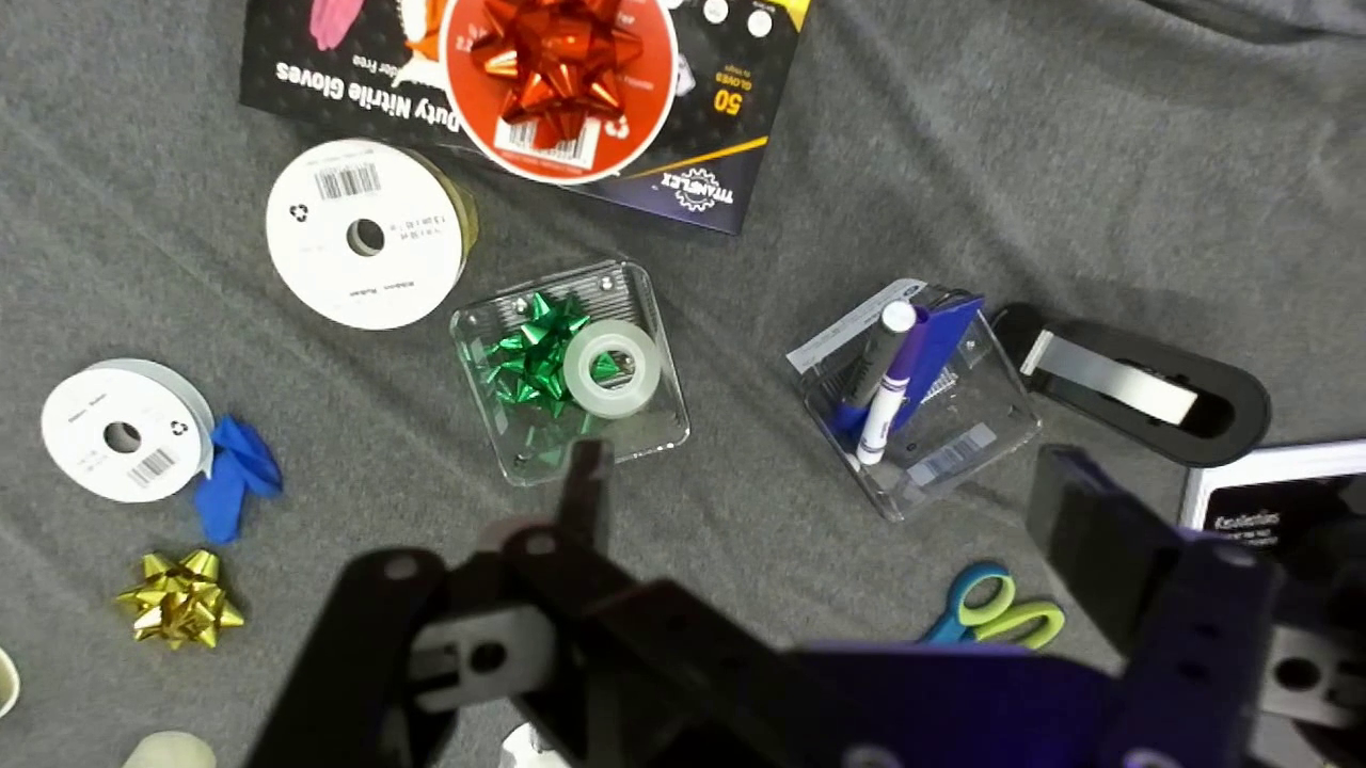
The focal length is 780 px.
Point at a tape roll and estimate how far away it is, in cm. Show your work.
Pixel: (609, 334)
Edges: (612, 320), (612, 418)
Apparent size = 418 - 320 = 98 px
Real size ≈ 5.4 cm
Distance = focal length · real size / apparent size = 780 · 5.4 / 98 = 43.0 cm
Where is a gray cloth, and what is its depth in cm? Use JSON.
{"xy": [1083, 156], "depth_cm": 44.9}
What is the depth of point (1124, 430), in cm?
45.8
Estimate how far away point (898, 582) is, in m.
0.544
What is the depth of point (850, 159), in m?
0.439
